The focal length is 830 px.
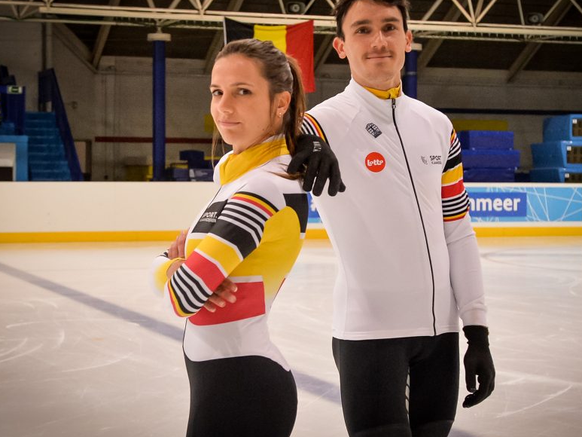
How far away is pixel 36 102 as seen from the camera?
22216 millimetres

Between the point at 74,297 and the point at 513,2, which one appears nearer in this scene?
the point at 74,297

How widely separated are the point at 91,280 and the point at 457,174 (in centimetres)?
720

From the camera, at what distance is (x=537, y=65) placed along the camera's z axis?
88.1 ft

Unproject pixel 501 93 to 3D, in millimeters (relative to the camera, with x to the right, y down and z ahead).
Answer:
(6948, -4147, 27178)

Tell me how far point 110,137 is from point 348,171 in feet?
77.5

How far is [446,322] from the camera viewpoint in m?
2.09

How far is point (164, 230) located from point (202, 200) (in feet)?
3.04

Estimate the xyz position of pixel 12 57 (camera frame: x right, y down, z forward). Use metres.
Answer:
(-7.30, -4.21, 21.85)

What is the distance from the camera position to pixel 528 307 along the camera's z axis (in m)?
6.88

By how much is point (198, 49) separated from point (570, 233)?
523 inches

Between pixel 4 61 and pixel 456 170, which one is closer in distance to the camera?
pixel 456 170

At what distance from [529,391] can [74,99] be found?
2175 cm

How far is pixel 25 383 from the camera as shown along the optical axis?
4.43m

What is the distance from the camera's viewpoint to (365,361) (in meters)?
1.99

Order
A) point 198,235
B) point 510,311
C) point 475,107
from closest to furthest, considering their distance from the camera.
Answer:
point 198,235 < point 510,311 < point 475,107

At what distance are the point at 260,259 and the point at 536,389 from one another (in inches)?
119

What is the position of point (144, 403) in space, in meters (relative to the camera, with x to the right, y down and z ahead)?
(-0.71, 0.90, 4.04)

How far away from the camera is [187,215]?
15.0m

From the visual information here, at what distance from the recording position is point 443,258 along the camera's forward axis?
2.13 meters

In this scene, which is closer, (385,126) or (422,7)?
(385,126)

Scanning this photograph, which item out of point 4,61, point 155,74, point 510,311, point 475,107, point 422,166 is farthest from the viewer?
point 475,107

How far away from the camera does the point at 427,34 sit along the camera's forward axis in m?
18.9
